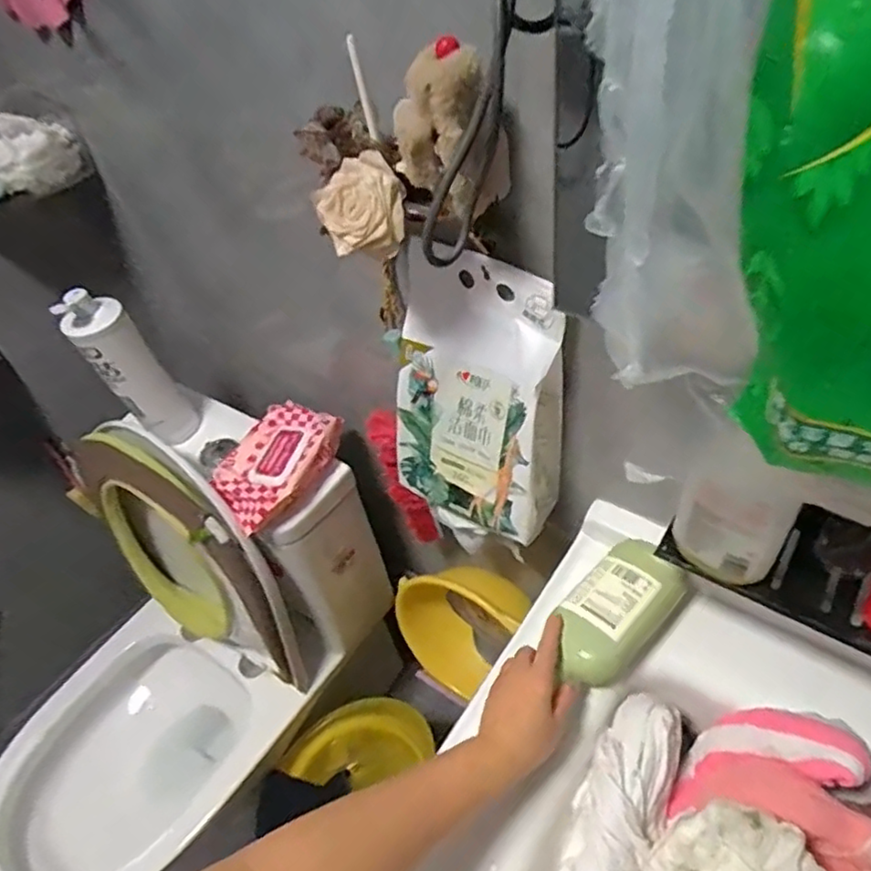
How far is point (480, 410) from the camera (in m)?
0.65
